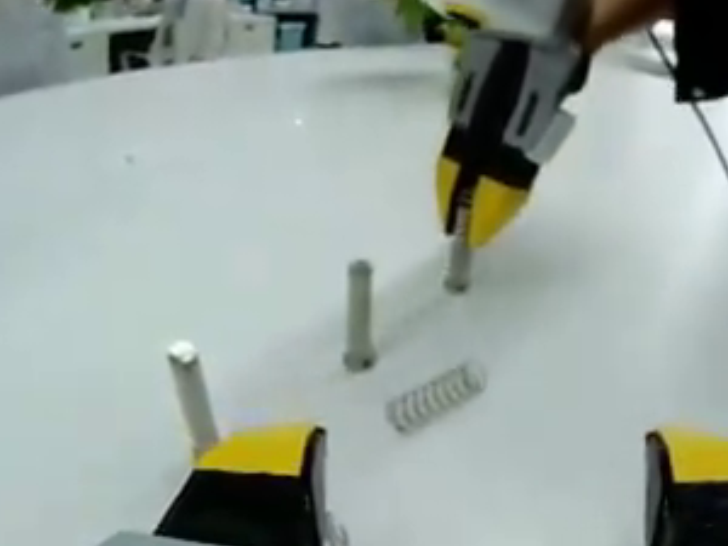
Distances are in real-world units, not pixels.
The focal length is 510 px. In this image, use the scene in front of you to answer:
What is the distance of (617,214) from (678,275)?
0.119 m

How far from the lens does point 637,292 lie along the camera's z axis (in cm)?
32.2

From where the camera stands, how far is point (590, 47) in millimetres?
237

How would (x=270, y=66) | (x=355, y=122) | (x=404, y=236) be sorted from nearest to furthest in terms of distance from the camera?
(x=404, y=236) < (x=355, y=122) < (x=270, y=66)

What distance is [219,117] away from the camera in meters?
0.709

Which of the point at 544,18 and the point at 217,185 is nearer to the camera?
the point at 544,18

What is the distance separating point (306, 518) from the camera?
0.086m

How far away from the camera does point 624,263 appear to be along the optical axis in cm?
35.8

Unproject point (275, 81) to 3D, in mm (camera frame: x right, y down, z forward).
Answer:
(-193, -375, 985)

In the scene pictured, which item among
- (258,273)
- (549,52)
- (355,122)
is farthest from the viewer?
(355,122)

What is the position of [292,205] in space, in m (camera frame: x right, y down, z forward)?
(-0.063, -0.057, 0.441)

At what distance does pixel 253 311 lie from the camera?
30.5 cm

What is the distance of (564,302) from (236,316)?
20.4cm

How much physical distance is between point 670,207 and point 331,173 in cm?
35.5

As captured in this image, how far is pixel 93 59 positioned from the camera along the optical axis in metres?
2.447

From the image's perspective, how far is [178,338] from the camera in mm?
278

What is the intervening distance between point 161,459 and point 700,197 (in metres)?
0.575

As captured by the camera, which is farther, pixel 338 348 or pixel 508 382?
pixel 338 348

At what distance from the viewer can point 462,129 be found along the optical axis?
298 millimetres

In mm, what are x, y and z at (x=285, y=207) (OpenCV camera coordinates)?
(-69, -54, 437)

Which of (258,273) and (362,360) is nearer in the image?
(362,360)

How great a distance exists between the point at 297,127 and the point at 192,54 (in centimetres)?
258.4

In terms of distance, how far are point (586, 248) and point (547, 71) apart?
7.10 inches
